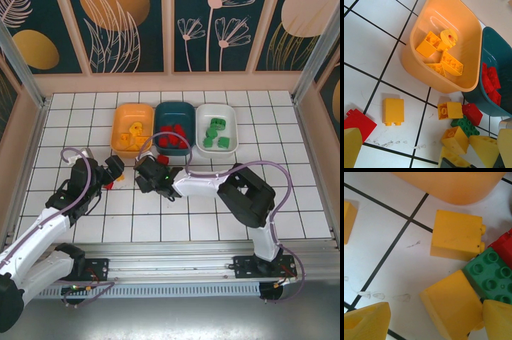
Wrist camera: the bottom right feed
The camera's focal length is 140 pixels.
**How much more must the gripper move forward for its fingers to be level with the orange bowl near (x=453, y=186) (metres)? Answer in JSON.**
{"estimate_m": 0.061}

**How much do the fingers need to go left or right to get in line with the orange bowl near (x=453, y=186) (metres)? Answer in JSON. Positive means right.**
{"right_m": 0.015}

